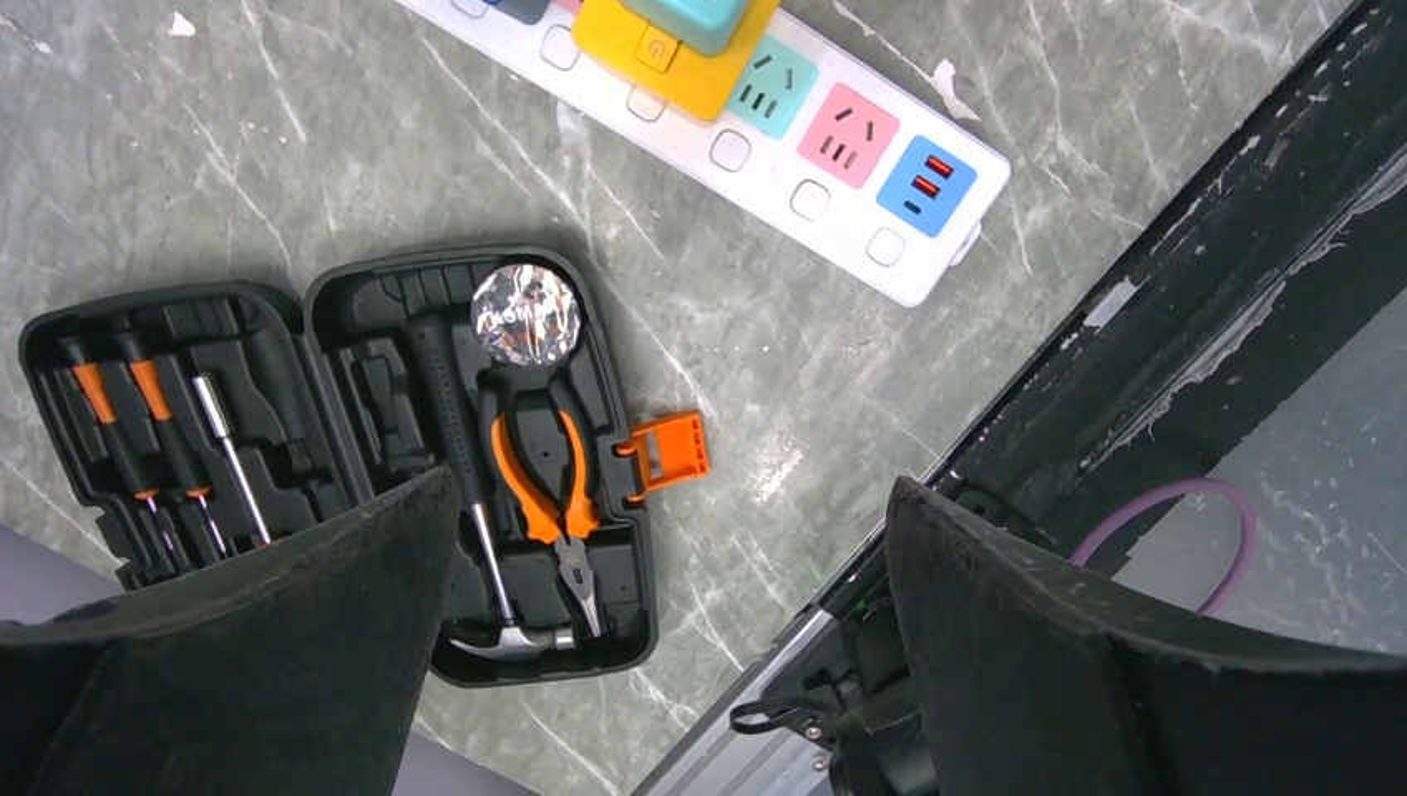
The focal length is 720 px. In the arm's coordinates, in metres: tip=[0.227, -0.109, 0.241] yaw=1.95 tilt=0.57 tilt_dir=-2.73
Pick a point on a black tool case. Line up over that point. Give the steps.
Black tool case: pixel (309, 364)
Where the gripper would land: (701, 293)
Error right in the image ≈ -0.195 m
Error up in the image ≈ -0.033 m
Image right, in the arm's axes = (cos(yaw), sin(yaw)) = (cos(1.95), sin(1.95)) = (-0.370, 0.929)
Image up, in the arm's axes = (-sin(yaw), cos(yaw)) = (-0.929, -0.370)
Move = error right × image right + error up × image up = -0.195 × (-0.370, 0.929) + (-0.033) × (-0.929, -0.370) = (0.103, -0.169) m
New position = tip + move = (0.227, -0.109) + (0.103, -0.169) = (0.330, -0.278) m
Distance to move = √(0.103² + (-0.169)²) = 0.198 m
Lined up before moving (within 0.02 m)? 0.198 ≥ 0.02, so no
